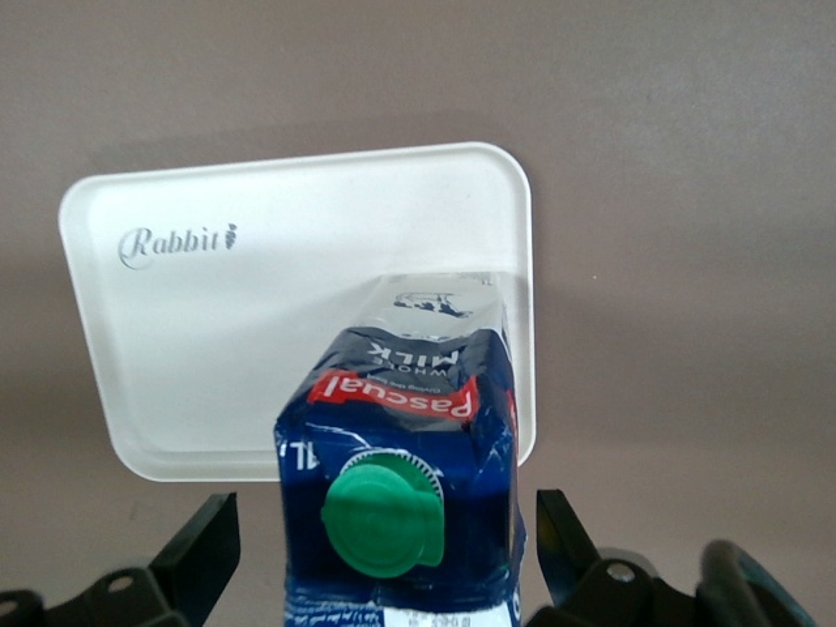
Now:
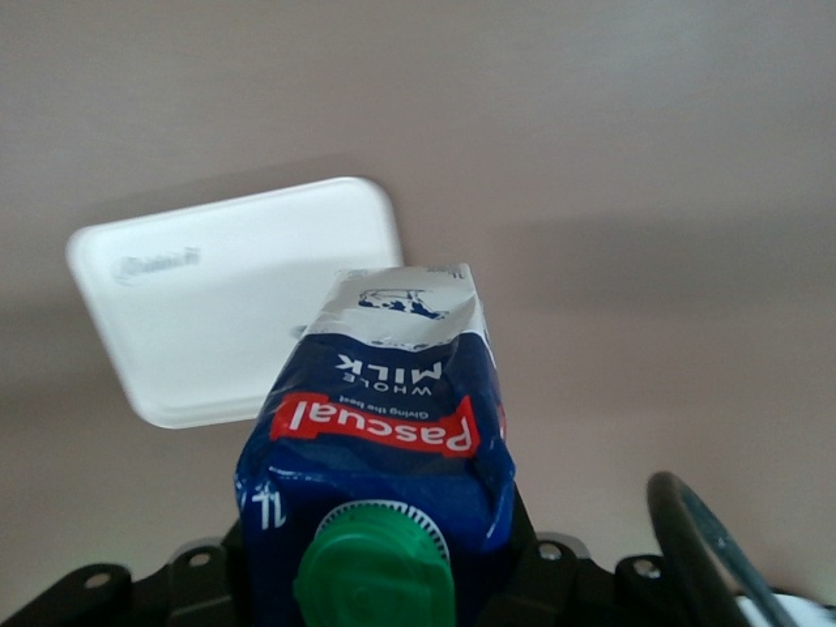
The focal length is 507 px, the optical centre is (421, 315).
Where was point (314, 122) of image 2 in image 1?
[442, 62]
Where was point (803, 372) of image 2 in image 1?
out of view
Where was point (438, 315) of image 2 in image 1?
moved
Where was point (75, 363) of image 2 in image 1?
[35, 369]
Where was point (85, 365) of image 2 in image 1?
[50, 373]
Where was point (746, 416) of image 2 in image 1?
out of view
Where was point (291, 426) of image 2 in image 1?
on the gripper
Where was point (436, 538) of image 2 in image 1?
moved
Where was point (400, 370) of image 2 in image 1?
moved
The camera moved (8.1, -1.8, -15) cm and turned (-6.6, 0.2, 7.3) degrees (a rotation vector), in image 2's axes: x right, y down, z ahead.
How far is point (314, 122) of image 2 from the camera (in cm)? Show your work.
In image 1: (442, 62)
Lens distortion: small
Corrected for the turn = (442, 62) rotated by (6.6, -0.2, -7.3) degrees = (403, -16)
Shift in y = -16 − 122 = -138 px
Pixels from centre = -16 − 315 = -331 px
Depth = (focal length × move down − pixels from centre × move ahead) ÷ shift = (507 × (-1.8) − (-331) × (-15)) ÷ (-138) = (-912.6 − 4965) ÷ (-138) = -5877.6 ÷ (-138) = 42.6 cm
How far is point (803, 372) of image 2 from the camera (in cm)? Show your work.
In image 1: out of view, so can't triangulate
Depth by eye ≈ 48.7 cm
